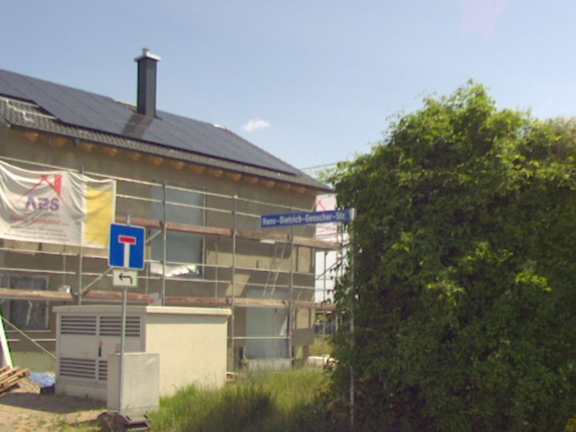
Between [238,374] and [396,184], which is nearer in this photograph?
[396,184]

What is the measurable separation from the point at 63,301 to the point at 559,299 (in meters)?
12.4

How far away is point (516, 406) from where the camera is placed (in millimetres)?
8482

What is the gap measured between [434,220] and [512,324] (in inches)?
58.9

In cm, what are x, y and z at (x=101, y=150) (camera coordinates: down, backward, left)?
(-160, -1914, 473)

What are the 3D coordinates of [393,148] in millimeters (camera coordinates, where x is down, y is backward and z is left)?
(-794, -9571, -1288)

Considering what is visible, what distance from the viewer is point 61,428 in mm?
10775

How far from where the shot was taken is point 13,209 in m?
17.0

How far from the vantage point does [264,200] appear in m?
24.6

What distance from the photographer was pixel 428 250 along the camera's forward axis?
8.72 m

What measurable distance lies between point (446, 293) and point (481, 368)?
2.90 ft

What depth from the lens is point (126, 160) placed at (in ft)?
67.3

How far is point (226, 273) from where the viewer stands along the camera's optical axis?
23001mm

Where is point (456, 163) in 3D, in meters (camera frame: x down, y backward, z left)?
(-0.61, -9.56, -2.07)

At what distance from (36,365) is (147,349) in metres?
6.55

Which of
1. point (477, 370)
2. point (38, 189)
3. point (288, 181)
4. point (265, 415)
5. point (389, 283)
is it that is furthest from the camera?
point (288, 181)

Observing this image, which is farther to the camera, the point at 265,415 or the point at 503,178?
the point at 265,415

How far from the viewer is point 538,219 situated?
9148mm

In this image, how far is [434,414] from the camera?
8.54m

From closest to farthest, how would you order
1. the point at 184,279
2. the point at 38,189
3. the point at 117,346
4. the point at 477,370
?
the point at 477,370 < the point at 117,346 < the point at 38,189 < the point at 184,279

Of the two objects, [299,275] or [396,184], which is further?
[299,275]

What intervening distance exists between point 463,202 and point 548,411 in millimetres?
2522

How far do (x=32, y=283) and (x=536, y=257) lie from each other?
1306 cm
